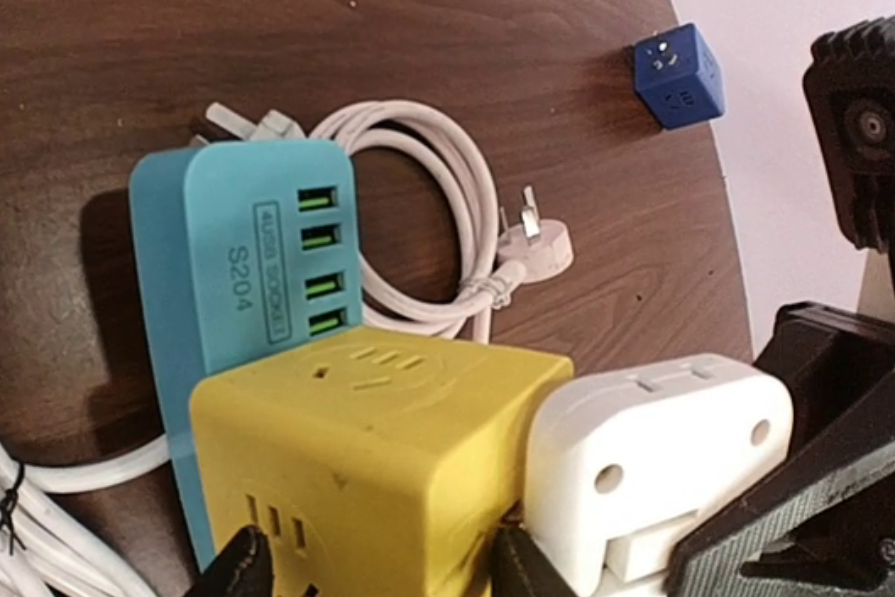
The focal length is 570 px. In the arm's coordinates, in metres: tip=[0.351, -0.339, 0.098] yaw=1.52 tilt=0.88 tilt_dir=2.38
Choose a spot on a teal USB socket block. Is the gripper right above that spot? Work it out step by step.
Teal USB socket block: at (246, 225)
Spot straight below the gripper: (380, 556)
Offset right in the picture: about -0.012 m
Offset up in the picture: about 0.065 m
Picture right, in the arm's axes = (cos(yaw), sin(yaw)) = (cos(1.52), sin(1.52)) = (0.051, 0.999)
Picture up, in the arm's axes = (-sin(yaw), cos(yaw)) = (-0.999, 0.051)
Move = offset right * picture right + offset up * picture up = -0.012 * (0.051, 0.999) + 0.065 * (-0.999, 0.051) = (-0.066, -0.009) m
Target = tip + move = (0.351, -0.339) + (-0.066, -0.009) = (0.285, -0.348) m
Distance to move = sqrt((-0.066)^2 + (-0.009)^2) = 0.067 m
Lined up (within 0.02 m)? 0.067 >= 0.02, so no
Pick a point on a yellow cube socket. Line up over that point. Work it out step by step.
Yellow cube socket: at (369, 445)
Spot straight below the gripper: (380, 556)
Offset right in the picture: about -0.011 m
Offset up in the picture: about 0.022 m
Picture right, in the arm's axes = (cos(yaw), sin(yaw)) = (cos(1.52), sin(1.52)) = (0.051, 0.999)
Picture up, in the arm's axes = (-sin(yaw), cos(yaw)) = (-0.999, 0.051)
Move = offset right * picture right + offset up * picture up = -0.011 * (0.051, 0.999) + 0.022 * (-0.999, 0.051) = (-0.023, -0.010) m
Target = tip + move = (0.351, -0.339) + (-0.023, -0.010) = (0.328, -0.349) m
Distance to move = sqrt((-0.023)^2 + (-0.010)^2) = 0.025 m
Lined up before moving (within 0.02 m)? 0.025 >= 0.02, so no
